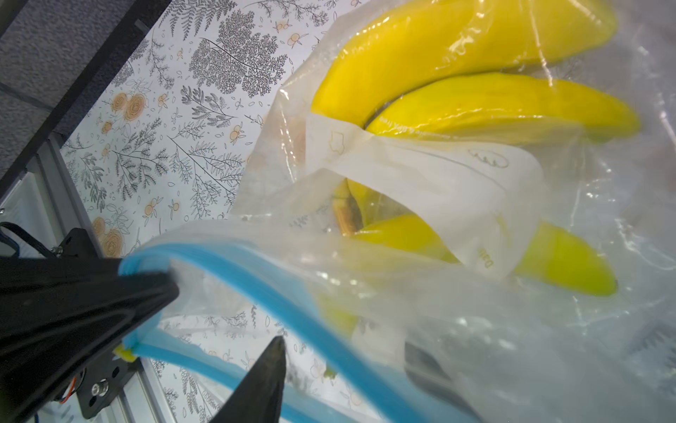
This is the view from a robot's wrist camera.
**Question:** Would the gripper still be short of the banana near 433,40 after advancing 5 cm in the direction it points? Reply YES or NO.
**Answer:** YES

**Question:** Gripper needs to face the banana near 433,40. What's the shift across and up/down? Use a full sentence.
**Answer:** Depth aside, aligning with the banana near 433,40 needs a move of 5.0 cm to the right and 11.0 cm up.

